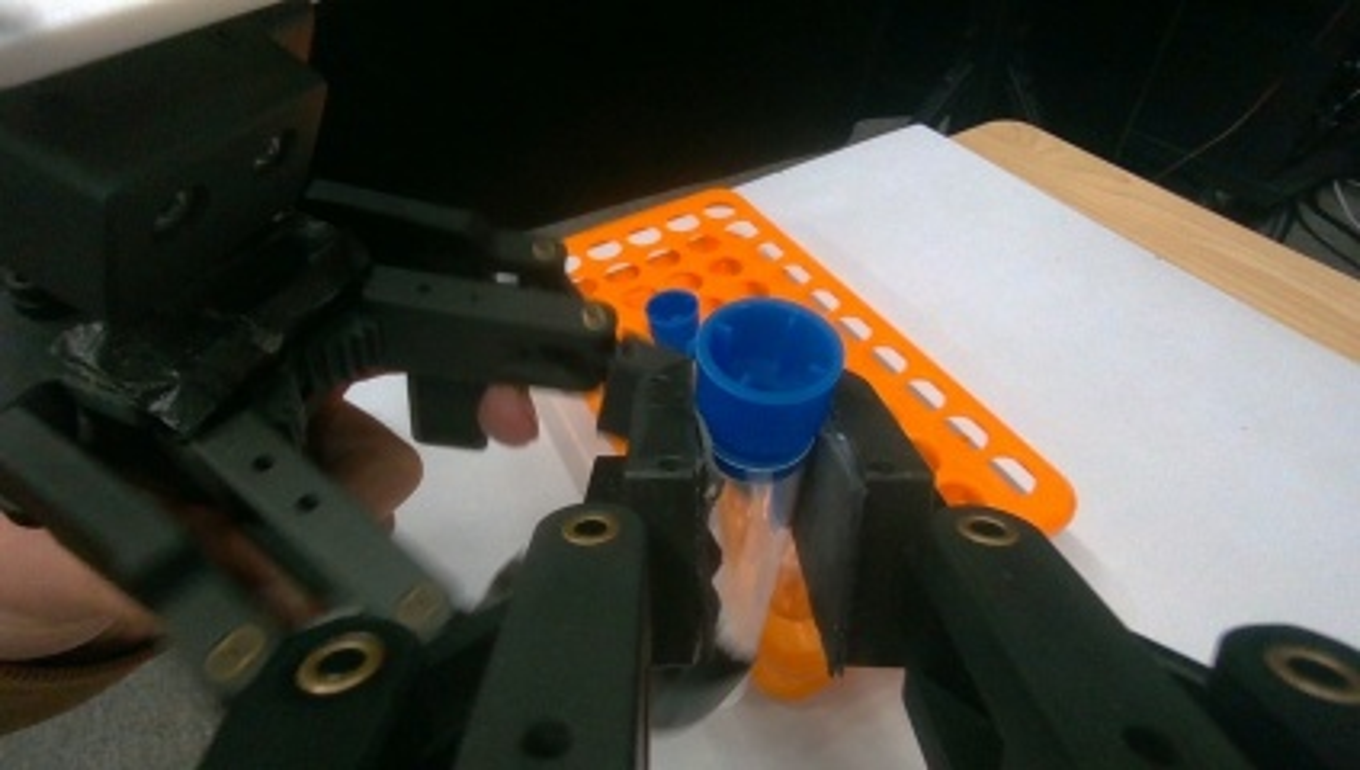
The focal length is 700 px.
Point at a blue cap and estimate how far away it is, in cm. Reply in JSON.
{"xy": [768, 344], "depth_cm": 7.1}
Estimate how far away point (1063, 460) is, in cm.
30.0
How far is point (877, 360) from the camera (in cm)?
28.7
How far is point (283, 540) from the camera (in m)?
0.100
